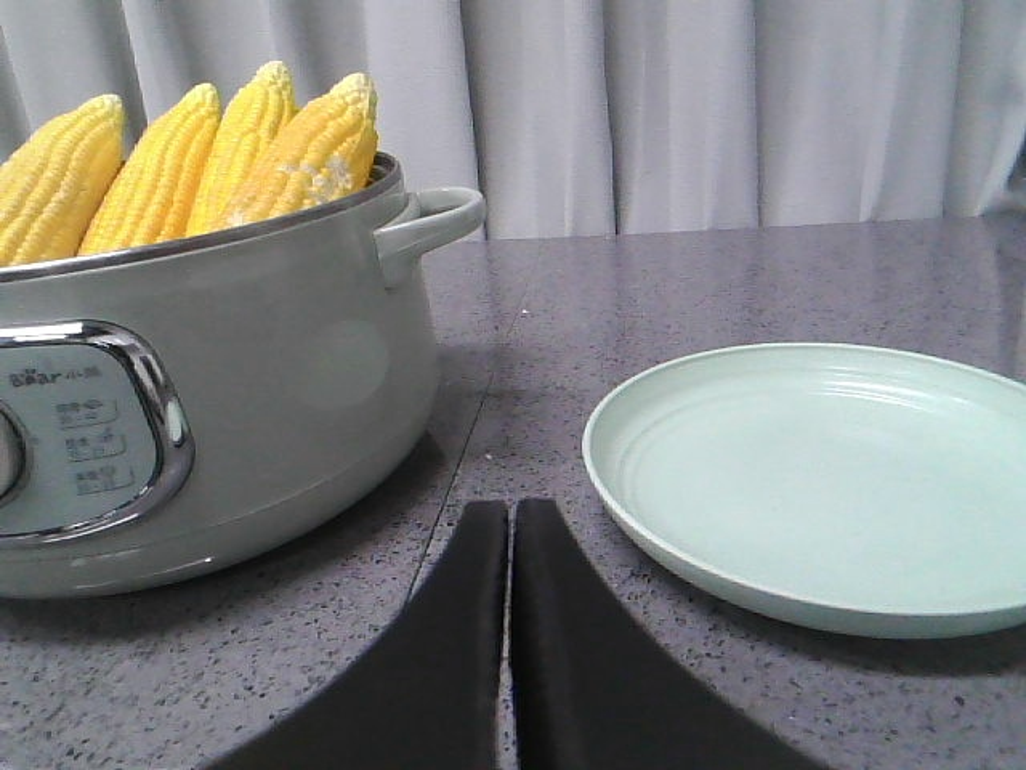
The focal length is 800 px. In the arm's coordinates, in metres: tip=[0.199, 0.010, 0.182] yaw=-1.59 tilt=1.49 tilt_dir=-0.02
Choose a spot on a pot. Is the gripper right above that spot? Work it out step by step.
Pot: pixel (209, 392)
Where the gripper would land: below the picture
Offset right in the picture ≈ -0.100 m
Offset up in the picture ≈ 0.139 m
Picture right, in the arm's axes = (cos(yaw), sin(yaw)) = (cos(-1.59), sin(-1.59)) = (-0.019, -1.000)
Picture up, in the arm's axes = (-sin(yaw), cos(yaw)) = (1.000, -0.019)
Move = offset right × picture right + offset up × picture up = -0.100 × (-0.019, -1.000) + 0.139 × (1.000, -0.019) = (0.141, 0.097) m
Target = tip + move = (0.199, 0.010) + (0.141, 0.097) = (0.340, 0.107) m
Distance to move = √(0.141² + 0.097²) = 0.171 m
Lined up (within 0.02 m)? 0.171 ≥ 0.02, so no
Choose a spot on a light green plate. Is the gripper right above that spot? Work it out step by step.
Light green plate: pixel (836, 488)
Where the gripper would land: below the picture
Offset right in the picture ≈ 0.128 m
Offset up in the picture ≈ 0.170 m
Picture right, in the arm's axes = (cos(yaw), sin(yaw)) = (cos(-1.59), sin(-1.59)) = (-0.019, -1.000)
Picture up, in the arm's axes = (-sin(yaw), cos(yaw)) = (1.000, -0.019)
Move = offset right × picture right + offset up × picture up = 0.128 × (-0.019, -1.000) + 0.170 × (1.000, -0.019) = (0.168, -0.131) m
Target = tip + move = (0.199, 0.010) + (0.168, -0.131) = (0.367, -0.121) m
Distance to move = √(0.168² + (-0.131)²) = 0.213 m
Lined up (within 0.02 m)? 0.213 ≥ 0.02, so no
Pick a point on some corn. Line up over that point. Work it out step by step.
Corn: pixel (148, 204)
Where the gripper would land: below the picture
Offset right in the picture ≈ -0.170 m
Offset up in the picture ≈ 0.282 m
Picture right, in the arm's axes = (cos(yaw), sin(yaw)) = (cos(-1.59), sin(-1.59)) = (-0.019, -1.000)
Picture up, in the arm's axes = (-sin(yaw), cos(yaw)) = (1.000, -0.019)
Move = offset right × picture right + offset up × picture up = -0.170 × (-0.019, -1.000) + 0.282 × (1.000, -0.019) = (0.285, 0.165) m
Target = tip + move = (0.199, 0.010) + (0.285, 0.165) = (0.484, 0.175) m
Distance to move = √(0.285² + 0.165²) = 0.329 m
Lined up before the move (within 0.02 m)? 0.329 ≥ 0.02, so no
